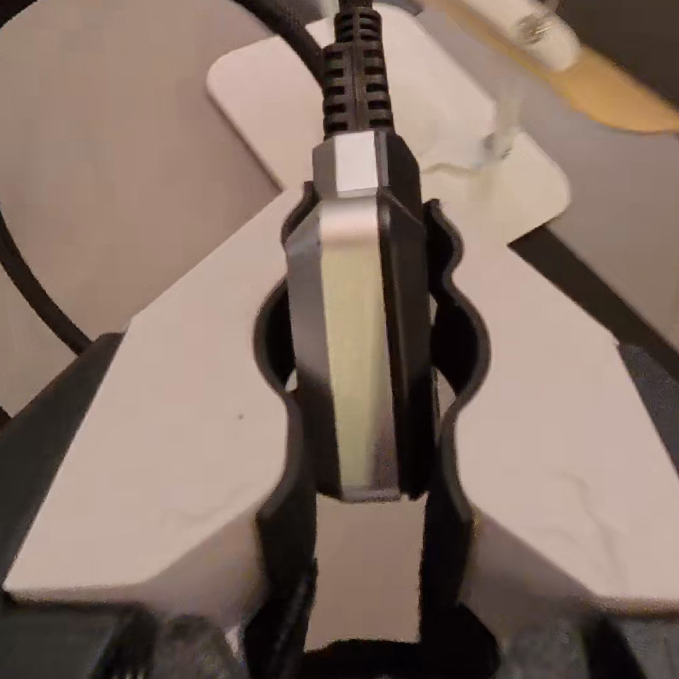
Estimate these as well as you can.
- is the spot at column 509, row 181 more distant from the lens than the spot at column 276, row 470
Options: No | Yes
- Yes
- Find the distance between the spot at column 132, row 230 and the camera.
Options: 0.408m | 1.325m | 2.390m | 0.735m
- 0.408m
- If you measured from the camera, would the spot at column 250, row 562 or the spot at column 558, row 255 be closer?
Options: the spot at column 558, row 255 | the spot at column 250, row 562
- the spot at column 250, row 562
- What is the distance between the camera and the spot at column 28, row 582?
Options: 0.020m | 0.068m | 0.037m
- 0.068m
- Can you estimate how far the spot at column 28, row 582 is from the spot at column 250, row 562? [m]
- 0.020m
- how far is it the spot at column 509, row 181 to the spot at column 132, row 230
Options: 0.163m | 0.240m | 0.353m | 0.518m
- 0.240m
